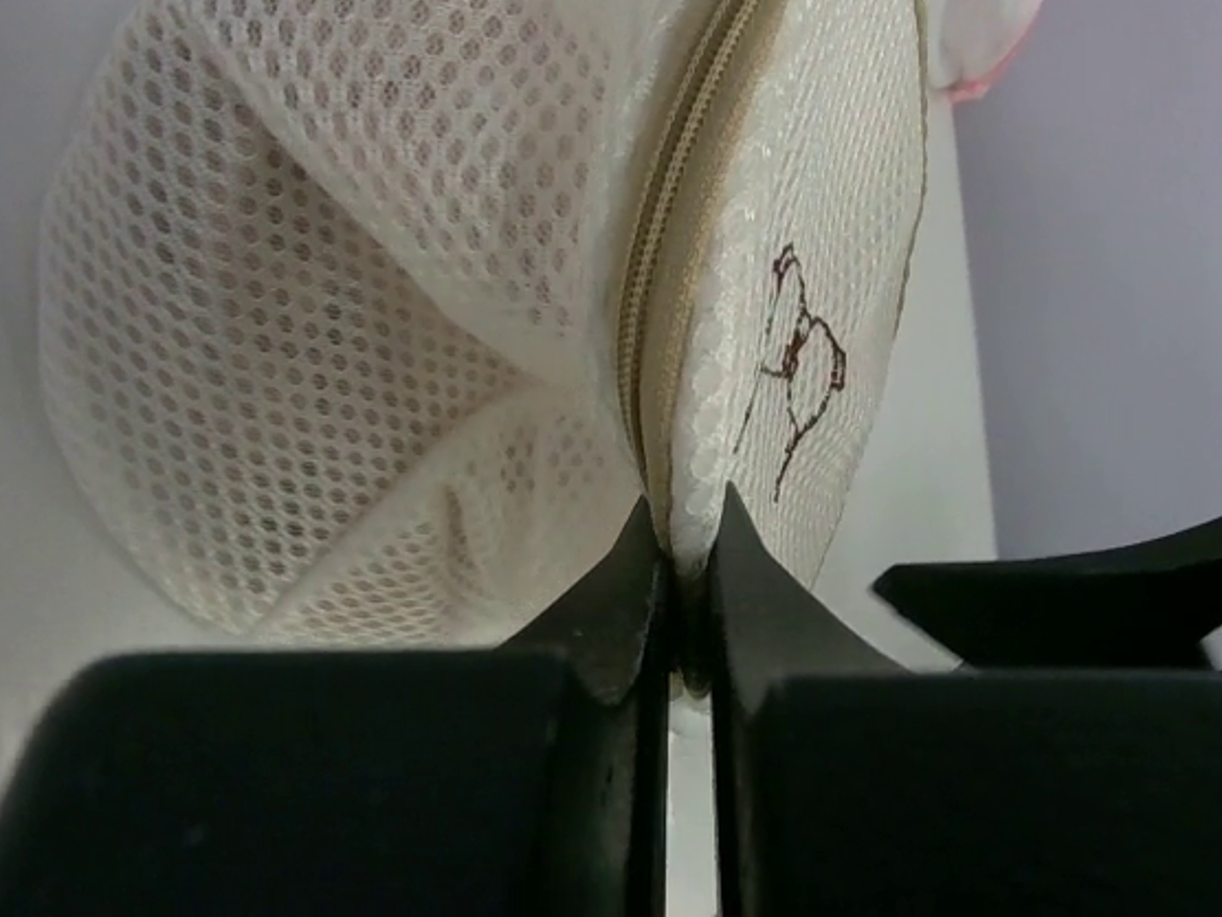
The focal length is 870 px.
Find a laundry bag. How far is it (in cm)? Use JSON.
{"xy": [480, 225], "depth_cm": 13.6}
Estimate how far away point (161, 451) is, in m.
0.163
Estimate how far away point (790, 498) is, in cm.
18.8
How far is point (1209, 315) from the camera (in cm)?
61.2
